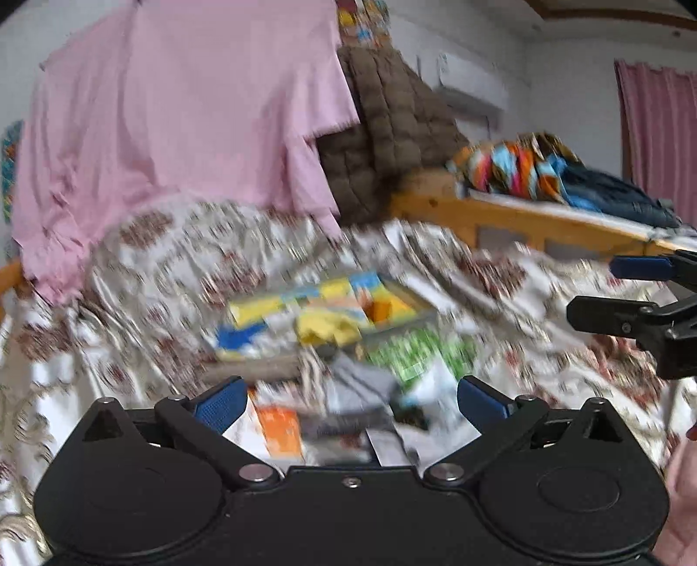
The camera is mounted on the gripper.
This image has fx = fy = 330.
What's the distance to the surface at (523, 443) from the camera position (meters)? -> 0.071
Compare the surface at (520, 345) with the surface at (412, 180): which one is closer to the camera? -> surface at (520, 345)
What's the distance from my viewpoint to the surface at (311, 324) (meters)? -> 0.446
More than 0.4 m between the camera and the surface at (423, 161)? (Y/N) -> Y
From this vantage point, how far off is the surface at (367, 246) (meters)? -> 0.857
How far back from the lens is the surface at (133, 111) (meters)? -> 0.779
